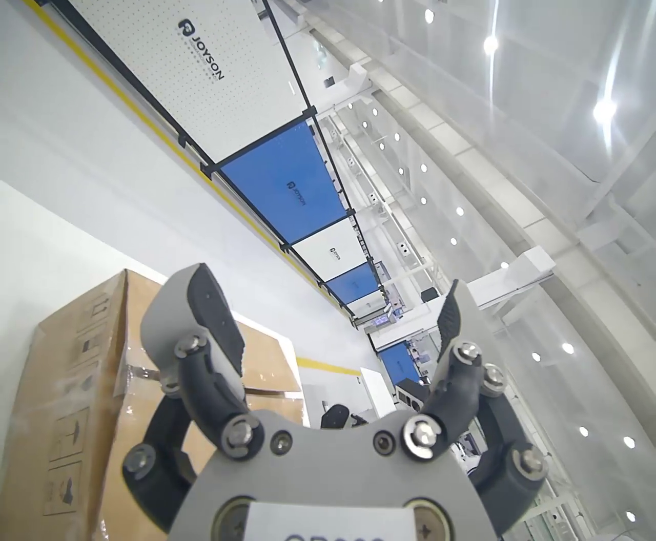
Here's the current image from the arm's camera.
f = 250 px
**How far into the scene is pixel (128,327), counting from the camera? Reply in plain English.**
Around 0.7 ft.

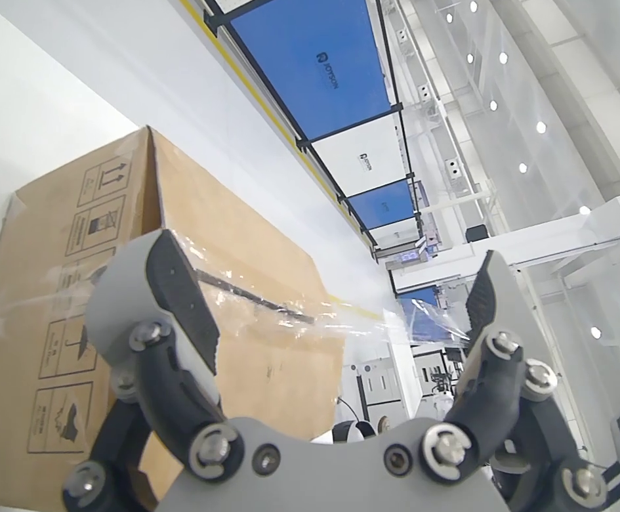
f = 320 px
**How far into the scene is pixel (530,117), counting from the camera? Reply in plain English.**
Around 21.5 ft.

